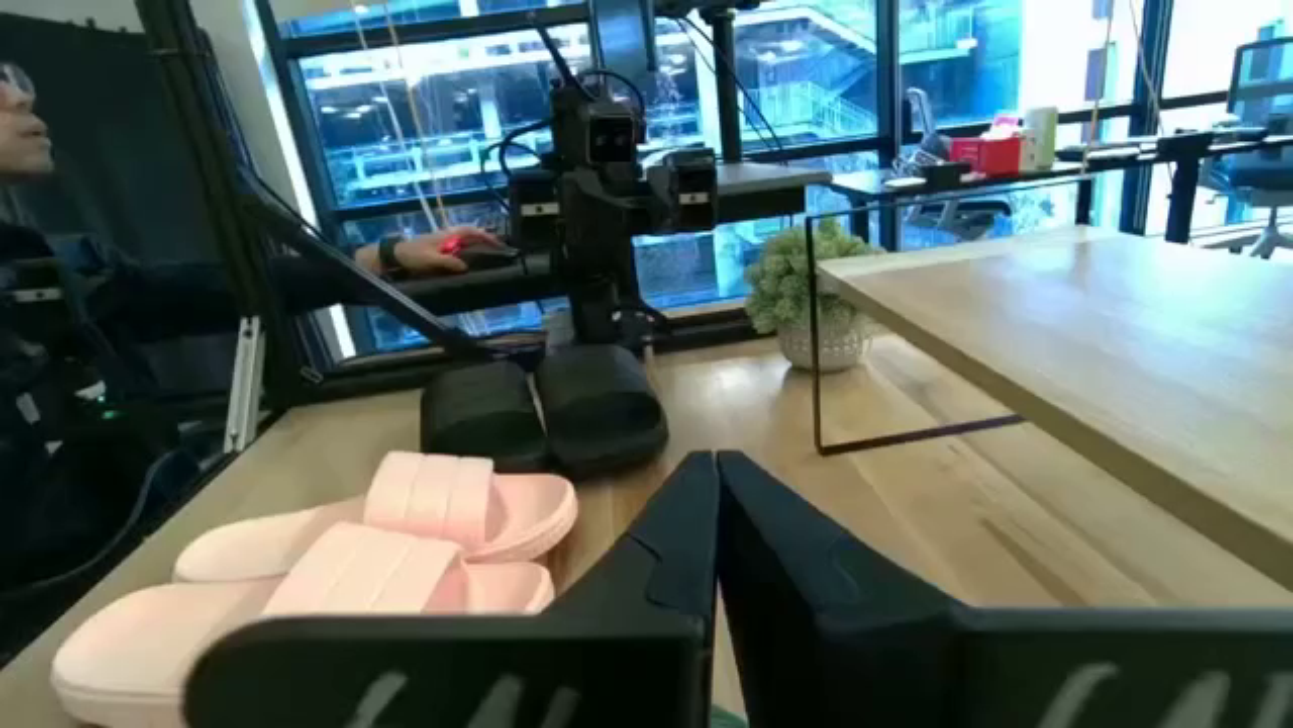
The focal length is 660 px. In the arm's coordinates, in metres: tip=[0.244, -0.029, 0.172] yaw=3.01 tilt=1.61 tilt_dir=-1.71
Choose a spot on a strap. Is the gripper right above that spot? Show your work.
Strap: at (370, 573)
Where the gripper would land: below the picture
Offset right in the picture ≈ -0.172 m
Offset up in the picture ≈ 0.186 m
Picture right, in the arm's axes = (cos(yaw), sin(yaw)) = (cos(3.01), sin(3.01)) = (-0.991, 0.131)
Picture up, in the arm's axes = (-sin(yaw), cos(yaw)) = (-0.131, -0.991)
Move = offset right · picture right + offset up · picture up = -0.172 · (-0.991, 0.131) + 0.186 · (-0.131, -0.991) = (0.146, -0.207) m
Goal = tip + move = (0.244, -0.029) + (0.146, -0.207) = (0.390, -0.236) m
Length of the move = √(0.146² + (-0.207)²) = 0.253 m
Lined up (within 0.02 m)? 0.253 ≥ 0.02, so no
